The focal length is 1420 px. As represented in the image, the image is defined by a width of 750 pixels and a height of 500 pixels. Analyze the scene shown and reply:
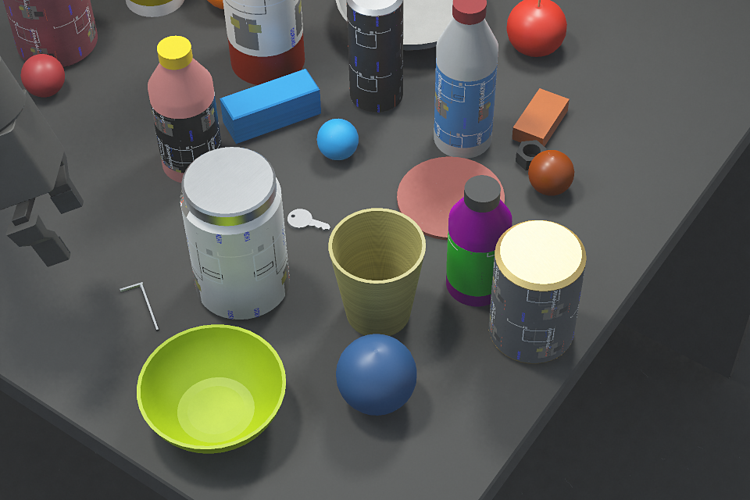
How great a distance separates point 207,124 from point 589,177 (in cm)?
36.3

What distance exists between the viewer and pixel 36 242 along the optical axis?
109.2cm

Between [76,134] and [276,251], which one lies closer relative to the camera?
[276,251]

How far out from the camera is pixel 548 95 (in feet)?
4.561

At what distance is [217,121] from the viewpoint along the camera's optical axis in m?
1.319

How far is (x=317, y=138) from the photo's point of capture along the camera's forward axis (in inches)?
53.00

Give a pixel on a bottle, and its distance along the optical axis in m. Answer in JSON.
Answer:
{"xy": [475, 241], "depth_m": 1.181}

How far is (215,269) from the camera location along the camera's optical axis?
118.6 centimetres

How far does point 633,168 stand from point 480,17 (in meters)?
0.227

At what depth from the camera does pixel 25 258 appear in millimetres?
1290

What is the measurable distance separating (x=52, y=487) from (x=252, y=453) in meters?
0.854

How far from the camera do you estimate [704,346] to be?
2.006 m

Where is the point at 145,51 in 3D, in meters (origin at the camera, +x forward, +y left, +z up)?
(1.462, 0.237, 0.205)

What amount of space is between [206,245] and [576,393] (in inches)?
38.14

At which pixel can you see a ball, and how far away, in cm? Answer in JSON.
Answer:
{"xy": [376, 374], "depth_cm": 113.2}

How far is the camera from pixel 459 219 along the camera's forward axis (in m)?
1.183

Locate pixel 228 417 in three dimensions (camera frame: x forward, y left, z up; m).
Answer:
(1.175, 0.122, -0.139)

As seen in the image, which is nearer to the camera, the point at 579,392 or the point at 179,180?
the point at 179,180

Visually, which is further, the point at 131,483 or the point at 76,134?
the point at 131,483
